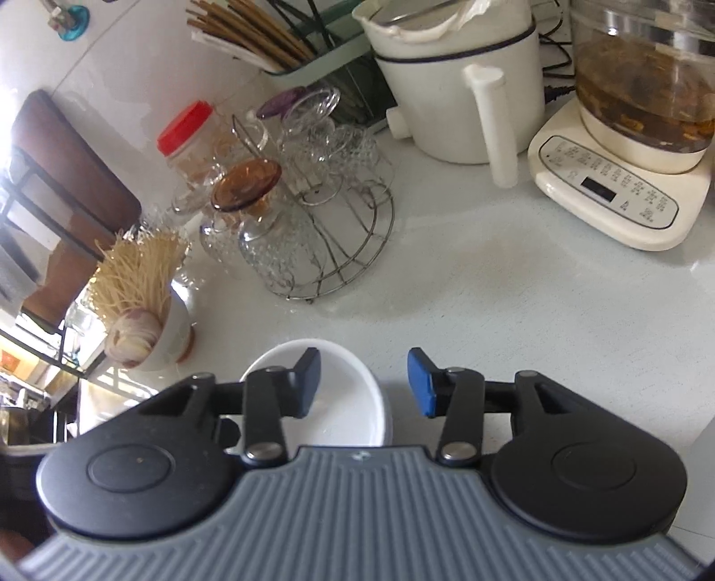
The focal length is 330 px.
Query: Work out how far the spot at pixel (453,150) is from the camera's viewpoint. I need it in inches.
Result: 12.5
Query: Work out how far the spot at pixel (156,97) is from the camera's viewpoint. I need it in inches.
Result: 14.2
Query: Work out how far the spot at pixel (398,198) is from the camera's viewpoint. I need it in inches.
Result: 13.6
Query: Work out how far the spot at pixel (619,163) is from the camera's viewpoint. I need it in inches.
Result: 8.4
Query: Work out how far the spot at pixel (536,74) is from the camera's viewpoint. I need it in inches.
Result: 9.5
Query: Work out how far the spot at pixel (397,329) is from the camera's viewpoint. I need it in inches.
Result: 10.6
